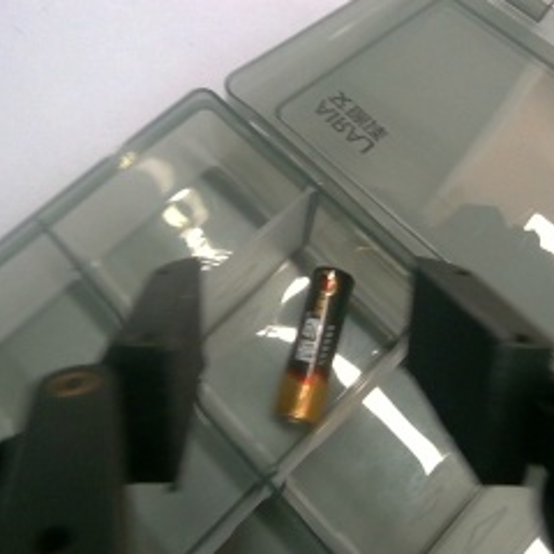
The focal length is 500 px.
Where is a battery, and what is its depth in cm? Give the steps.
Location: (324, 315)
Edges: (296, 420), (334, 268)
Size in the image = √((334 - 296)² + (420 - 268)²) = 157 px
Real size ≈ 4.9 cm
Depth = focal length · real size / size in the image = 500 · 4.9 / 157 = 15.6 cm
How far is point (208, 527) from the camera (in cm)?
15.2
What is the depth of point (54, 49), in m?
0.21
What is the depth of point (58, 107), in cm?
20.3
